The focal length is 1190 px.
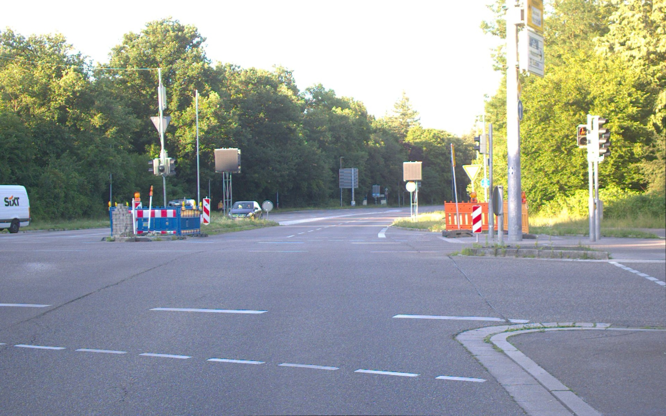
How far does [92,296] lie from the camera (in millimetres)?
16356

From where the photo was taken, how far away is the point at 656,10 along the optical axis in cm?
6740

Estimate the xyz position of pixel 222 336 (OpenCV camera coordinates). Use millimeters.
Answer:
(-1081, 1318, 11918)

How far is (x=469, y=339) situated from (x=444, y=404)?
135 inches

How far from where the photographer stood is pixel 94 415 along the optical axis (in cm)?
788

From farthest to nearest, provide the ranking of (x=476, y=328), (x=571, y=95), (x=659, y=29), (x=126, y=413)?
1. (x=659, y=29)
2. (x=571, y=95)
3. (x=476, y=328)
4. (x=126, y=413)

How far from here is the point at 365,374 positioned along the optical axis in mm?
9370

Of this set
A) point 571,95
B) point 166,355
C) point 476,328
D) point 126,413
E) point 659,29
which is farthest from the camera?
point 659,29

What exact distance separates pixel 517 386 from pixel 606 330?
11.7 ft

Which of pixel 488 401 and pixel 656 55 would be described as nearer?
pixel 488 401

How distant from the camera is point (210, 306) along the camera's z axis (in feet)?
49.0

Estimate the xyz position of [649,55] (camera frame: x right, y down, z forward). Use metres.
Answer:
(16.97, -7.82, 63.30)

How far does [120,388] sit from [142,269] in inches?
501

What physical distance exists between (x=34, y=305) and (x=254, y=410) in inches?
315

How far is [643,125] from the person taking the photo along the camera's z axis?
59944 mm

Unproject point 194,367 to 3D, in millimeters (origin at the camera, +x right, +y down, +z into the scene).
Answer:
(-1144, 1364, 9948)

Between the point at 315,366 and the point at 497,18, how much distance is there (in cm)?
7198

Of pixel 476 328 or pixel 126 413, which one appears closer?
pixel 126 413

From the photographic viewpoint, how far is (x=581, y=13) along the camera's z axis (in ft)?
251

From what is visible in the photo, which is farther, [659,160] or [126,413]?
[659,160]

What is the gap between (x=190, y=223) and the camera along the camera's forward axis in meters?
43.0

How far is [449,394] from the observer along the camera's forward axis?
8.62 meters

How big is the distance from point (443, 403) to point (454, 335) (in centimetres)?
353
